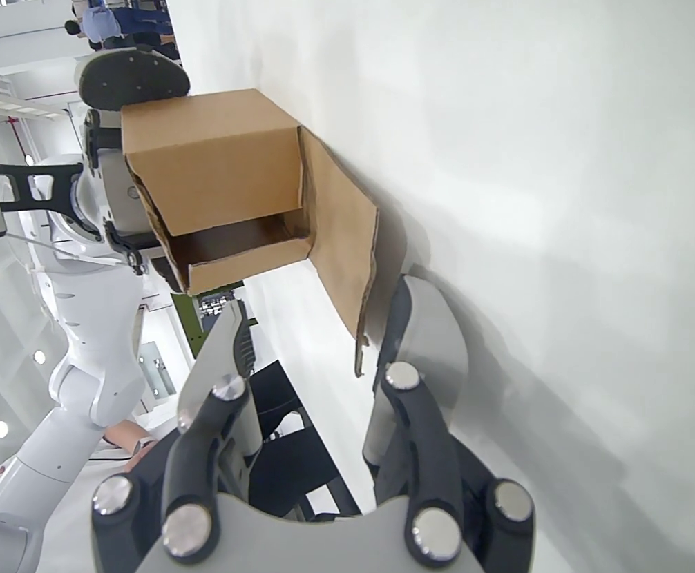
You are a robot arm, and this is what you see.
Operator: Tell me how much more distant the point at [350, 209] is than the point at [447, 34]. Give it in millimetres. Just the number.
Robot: 55
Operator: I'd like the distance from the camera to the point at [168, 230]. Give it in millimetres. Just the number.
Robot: 152
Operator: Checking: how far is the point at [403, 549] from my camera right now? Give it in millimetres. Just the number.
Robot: 53
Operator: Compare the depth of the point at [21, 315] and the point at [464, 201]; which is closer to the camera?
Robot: point at [464, 201]
